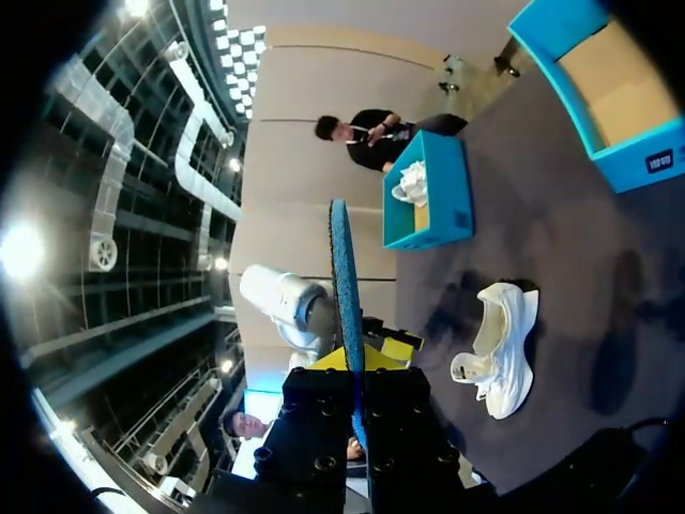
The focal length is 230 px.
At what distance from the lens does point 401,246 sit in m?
0.805

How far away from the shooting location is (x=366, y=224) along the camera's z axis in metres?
2.014

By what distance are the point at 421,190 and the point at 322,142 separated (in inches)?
58.06

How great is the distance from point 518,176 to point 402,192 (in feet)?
1.531

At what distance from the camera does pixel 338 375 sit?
3.31 inches

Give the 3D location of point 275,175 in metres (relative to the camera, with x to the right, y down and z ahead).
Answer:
(-0.736, -0.791, 1.821)

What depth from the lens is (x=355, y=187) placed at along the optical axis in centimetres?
198.5

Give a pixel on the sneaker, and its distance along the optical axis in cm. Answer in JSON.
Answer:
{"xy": [502, 347], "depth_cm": 30.8}

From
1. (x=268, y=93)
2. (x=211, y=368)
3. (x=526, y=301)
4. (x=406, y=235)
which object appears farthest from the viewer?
(x=211, y=368)

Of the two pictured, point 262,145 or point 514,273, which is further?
point 262,145

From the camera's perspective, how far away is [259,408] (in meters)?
1.612

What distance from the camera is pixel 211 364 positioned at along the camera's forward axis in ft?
16.544

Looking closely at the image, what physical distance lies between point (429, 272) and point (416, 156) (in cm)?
40.4

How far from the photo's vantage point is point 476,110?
1347mm

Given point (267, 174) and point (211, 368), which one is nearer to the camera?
point (267, 174)

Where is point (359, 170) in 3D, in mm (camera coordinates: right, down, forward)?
(13, -840, 1932)

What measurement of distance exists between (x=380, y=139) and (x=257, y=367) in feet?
7.582

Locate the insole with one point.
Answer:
(345,278)

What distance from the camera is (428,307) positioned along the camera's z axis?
775 mm
